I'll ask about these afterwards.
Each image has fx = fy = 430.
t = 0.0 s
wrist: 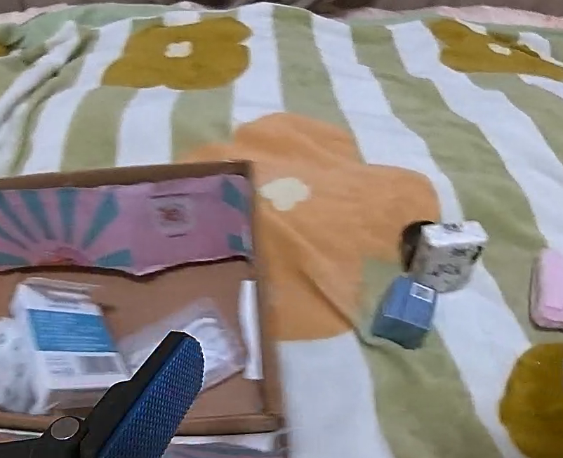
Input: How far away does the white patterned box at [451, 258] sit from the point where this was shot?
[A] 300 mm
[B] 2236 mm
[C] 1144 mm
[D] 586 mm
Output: A
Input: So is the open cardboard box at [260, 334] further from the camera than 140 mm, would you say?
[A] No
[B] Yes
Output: B
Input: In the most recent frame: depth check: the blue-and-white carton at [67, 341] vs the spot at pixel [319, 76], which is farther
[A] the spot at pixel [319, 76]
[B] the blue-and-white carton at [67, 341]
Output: A
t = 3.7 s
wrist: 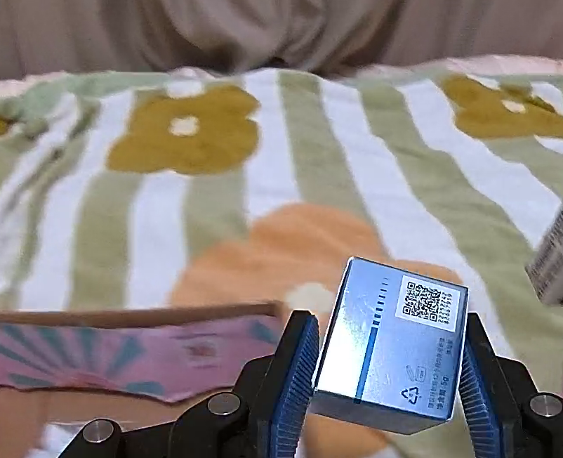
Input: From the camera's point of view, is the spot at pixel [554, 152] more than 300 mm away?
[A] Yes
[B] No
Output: A
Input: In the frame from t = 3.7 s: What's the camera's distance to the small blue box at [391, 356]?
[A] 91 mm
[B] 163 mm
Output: A
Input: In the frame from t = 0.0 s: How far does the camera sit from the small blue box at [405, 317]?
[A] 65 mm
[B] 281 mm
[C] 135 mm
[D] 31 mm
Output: B
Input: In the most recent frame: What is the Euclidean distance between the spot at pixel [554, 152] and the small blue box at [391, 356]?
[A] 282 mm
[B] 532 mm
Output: B
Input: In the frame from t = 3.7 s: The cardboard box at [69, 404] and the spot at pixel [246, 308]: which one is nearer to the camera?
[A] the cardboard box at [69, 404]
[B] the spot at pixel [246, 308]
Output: B
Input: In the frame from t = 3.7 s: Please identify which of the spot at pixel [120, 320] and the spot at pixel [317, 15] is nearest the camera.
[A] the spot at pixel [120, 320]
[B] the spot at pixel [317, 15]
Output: A
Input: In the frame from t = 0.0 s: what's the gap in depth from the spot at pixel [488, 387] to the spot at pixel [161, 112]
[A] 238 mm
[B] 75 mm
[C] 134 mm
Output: A
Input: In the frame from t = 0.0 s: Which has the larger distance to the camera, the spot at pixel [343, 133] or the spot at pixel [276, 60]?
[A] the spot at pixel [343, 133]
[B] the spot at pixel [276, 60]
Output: B
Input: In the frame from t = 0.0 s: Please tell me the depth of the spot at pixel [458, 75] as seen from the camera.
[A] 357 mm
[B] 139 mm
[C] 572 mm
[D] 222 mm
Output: C
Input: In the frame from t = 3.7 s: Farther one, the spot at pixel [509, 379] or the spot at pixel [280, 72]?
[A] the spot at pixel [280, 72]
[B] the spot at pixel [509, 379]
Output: A
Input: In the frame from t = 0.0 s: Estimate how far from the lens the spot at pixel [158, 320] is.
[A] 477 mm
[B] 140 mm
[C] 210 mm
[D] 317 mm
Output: D
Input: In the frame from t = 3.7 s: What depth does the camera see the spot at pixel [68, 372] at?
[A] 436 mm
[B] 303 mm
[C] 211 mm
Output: B
